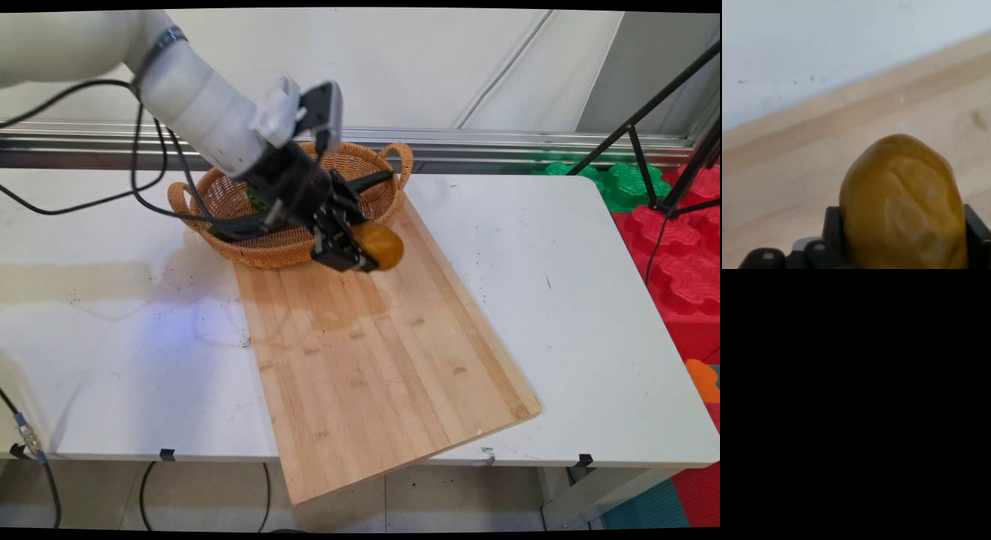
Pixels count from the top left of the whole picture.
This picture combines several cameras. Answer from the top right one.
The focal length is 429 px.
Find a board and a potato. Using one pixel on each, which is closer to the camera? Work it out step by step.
Board: pixel (804, 167), depth ≈ 39.1 cm
Potato: pixel (903, 214), depth ≈ 14.7 cm
Compare the depths: 14.7 < 39.1
Closer: potato
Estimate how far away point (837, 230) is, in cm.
15.8
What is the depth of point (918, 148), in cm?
16.8
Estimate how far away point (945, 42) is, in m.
0.45
